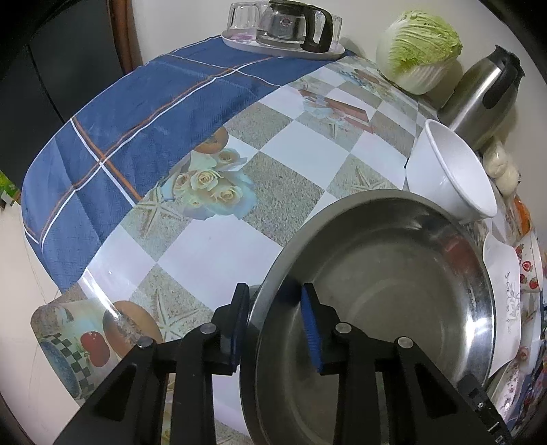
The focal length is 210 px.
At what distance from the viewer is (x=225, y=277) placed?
131 mm

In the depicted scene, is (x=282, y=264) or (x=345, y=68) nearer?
(x=282, y=264)

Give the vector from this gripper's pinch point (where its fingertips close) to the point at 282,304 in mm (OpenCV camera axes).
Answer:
(6, 2, -23)

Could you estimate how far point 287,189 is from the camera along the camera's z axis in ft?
0.525

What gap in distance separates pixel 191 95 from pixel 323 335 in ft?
0.875

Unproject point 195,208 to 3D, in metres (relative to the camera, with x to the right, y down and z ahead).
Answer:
(-0.056, -0.020, 0.145)

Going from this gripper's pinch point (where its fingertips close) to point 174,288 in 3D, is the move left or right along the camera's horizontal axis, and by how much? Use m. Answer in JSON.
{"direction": "left", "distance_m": 0.064}

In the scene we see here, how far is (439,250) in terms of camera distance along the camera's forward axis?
148 millimetres

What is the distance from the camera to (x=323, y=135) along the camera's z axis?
19.0 centimetres

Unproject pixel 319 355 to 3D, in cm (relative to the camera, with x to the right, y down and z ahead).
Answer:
(1.7, 4.3, 6.5)

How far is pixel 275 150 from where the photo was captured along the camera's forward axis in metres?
0.174

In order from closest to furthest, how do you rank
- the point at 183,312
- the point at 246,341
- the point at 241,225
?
the point at 246,341
the point at 183,312
the point at 241,225

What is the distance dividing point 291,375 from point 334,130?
22.0 centimetres

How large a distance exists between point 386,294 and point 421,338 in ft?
0.188

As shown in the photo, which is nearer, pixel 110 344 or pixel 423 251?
pixel 110 344

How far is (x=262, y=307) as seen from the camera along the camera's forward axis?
95 millimetres

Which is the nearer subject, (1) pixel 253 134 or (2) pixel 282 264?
(2) pixel 282 264

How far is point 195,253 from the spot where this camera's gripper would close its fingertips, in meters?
0.057

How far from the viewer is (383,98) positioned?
254 mm

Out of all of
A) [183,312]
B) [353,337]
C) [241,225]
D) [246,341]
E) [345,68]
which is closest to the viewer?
[353,337]

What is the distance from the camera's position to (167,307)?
0.387 ft

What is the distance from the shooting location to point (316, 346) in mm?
70

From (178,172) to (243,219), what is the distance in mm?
70

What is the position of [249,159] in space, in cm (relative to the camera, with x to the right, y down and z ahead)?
(-1.9, -6.4, 16.7)

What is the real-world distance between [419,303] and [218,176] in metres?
0.196

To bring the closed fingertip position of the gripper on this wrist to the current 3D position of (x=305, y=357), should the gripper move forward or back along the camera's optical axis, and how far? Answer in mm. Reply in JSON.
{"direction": "back", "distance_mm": 20}

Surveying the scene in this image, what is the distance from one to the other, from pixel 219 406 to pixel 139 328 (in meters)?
0.072
